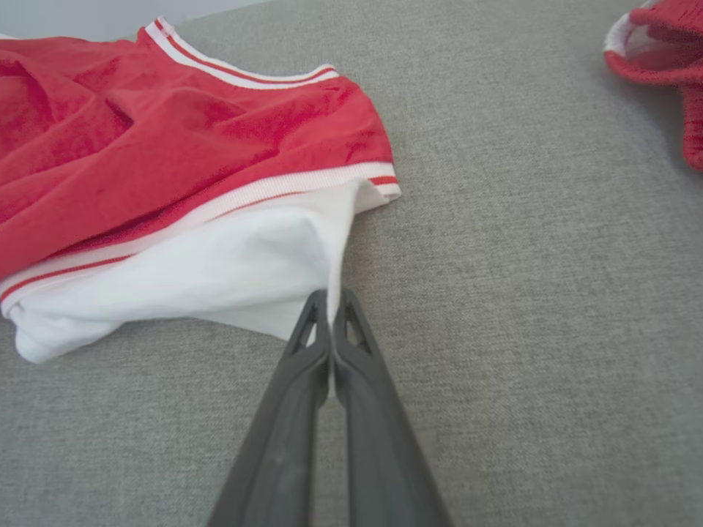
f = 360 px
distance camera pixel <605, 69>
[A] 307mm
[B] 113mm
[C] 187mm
[C] 187mm
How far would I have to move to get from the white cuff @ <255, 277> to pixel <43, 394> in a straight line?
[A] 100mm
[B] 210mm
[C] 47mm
[A] 100mm
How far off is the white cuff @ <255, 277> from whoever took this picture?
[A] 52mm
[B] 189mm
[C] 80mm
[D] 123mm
[D] 123mm
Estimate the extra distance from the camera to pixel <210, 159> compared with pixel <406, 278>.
20mm.
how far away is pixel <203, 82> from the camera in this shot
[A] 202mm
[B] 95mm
[A] 202mm
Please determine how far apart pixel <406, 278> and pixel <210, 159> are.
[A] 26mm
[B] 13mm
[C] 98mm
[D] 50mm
[C] 98mm
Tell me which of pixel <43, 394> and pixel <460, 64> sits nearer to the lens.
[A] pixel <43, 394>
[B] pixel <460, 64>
[A] pixel <43, 394>
